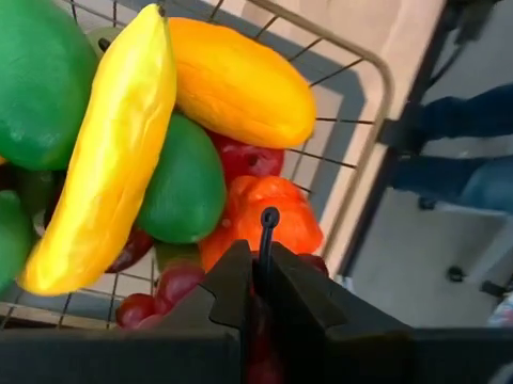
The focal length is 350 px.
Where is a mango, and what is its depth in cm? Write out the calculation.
Location: (238, 79)
Endpoints: (219, 134), (254, 41)
Span in pixels = √((254 - 219)² + (134 - 41)²) = 99 px
Real span ≈ 5.5 cm
Distance from the camera = focal length × real span / span in pixels = 350 × 5.5 / 99 = 19.4 cm
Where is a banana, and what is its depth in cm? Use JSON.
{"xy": [111, 160], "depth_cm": 14.3}
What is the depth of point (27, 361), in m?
0.04
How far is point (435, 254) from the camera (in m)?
1.51
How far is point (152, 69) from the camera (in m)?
0.14
